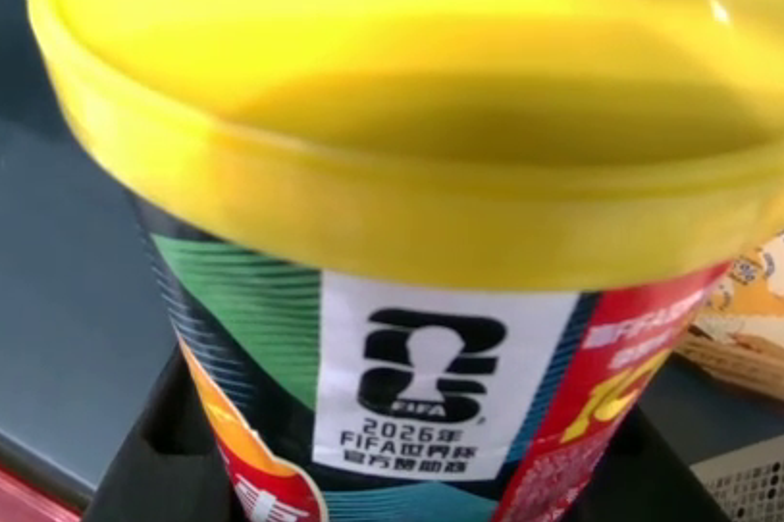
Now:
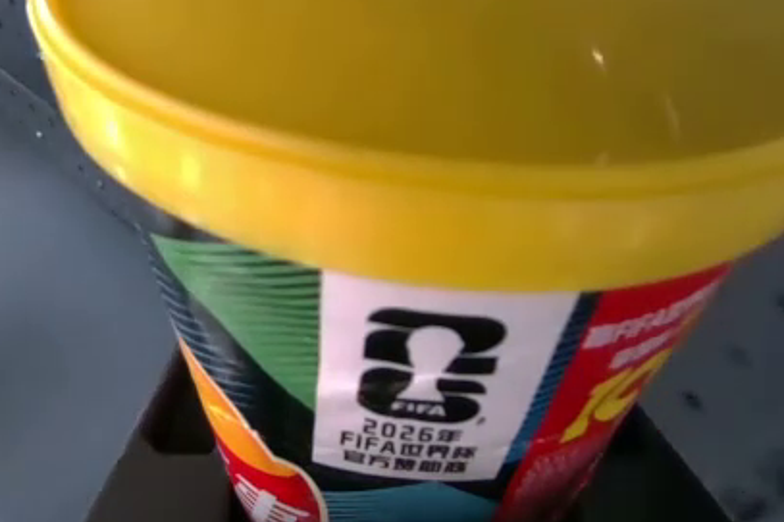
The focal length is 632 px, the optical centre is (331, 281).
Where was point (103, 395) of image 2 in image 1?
out of view
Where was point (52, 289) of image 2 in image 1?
out of view
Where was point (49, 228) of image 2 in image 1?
out of view
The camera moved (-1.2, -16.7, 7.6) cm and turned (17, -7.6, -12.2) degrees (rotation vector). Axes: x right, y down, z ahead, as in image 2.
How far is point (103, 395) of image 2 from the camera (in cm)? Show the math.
Same point in image 1: out of view, so can't triangulate
Depth: about 35.5 cm
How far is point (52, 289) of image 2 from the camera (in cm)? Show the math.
Same point in image 1: out of view, so can't triangulate
Depth: about 40.8 cm
